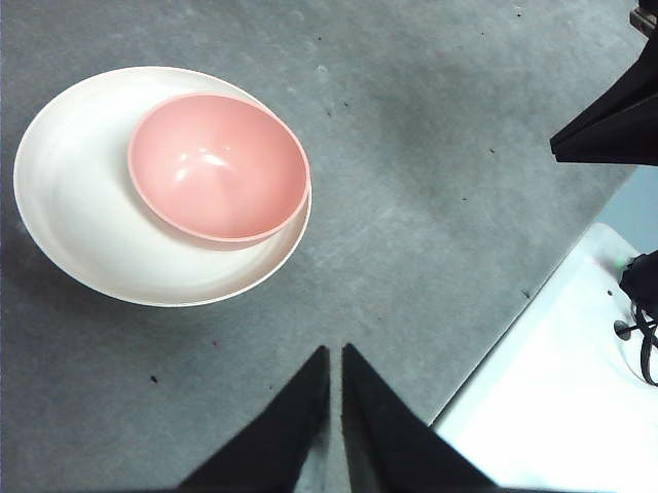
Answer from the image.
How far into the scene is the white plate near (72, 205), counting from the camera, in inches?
11.9
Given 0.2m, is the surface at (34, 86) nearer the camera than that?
Nope
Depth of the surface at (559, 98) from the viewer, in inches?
23.0
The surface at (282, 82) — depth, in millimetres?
439
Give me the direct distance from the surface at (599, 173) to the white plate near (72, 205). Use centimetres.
53.9
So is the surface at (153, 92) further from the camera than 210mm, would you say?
Yep
